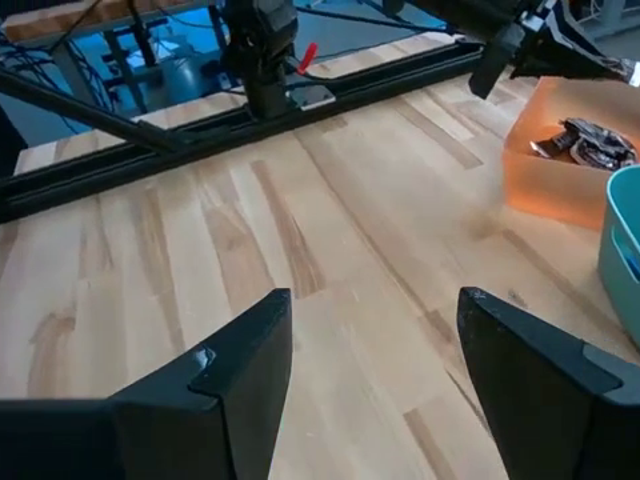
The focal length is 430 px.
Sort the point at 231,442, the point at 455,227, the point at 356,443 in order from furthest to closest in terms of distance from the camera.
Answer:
1. the point at 455,227
2. the point at 356,443
3. the point at 231,442

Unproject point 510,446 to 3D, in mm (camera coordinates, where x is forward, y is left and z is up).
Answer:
(81, -36, -39)

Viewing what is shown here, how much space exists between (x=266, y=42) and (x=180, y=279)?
288 mm

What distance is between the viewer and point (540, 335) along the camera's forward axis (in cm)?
7.6

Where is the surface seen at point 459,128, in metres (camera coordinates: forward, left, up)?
(0.528, -0.173, 0.138)

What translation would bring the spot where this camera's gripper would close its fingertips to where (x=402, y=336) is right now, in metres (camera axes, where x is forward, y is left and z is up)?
(0.225, -0.047, -0.057)

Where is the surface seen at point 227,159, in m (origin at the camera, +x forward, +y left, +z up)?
(0.560, 0.117, 0.103)

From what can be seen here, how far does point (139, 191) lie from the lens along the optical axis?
0.539 meters

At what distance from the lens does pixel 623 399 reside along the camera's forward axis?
0.178 ft

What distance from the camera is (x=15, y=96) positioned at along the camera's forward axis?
1.505 feet

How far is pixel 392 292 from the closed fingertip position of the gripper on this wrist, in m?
0.261

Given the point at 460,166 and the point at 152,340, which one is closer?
the point at 152,340

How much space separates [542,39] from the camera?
36.5 cm

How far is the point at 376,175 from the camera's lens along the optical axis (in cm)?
48.7

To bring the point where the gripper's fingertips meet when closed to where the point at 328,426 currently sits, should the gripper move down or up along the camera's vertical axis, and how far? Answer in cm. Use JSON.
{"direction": "down", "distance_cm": 10.7}

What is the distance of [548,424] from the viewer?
6.8cm

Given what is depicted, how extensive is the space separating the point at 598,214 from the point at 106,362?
1.426 feet

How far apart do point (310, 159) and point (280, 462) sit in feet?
1.138

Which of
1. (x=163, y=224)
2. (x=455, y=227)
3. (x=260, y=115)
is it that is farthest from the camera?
(x=260, y=115)

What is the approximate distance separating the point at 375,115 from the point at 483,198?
0.719 feet

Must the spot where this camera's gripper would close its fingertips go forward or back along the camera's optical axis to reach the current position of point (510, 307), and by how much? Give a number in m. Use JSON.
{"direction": "back", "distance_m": 0.018}

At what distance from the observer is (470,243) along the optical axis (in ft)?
1.280

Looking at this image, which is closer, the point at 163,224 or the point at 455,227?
the point at 455,227

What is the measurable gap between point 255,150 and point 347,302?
282 millimetres

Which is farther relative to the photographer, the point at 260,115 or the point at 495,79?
the point at 260,115

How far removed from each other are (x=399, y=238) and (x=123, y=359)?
25.9 centimetres

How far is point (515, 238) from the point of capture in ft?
1.264
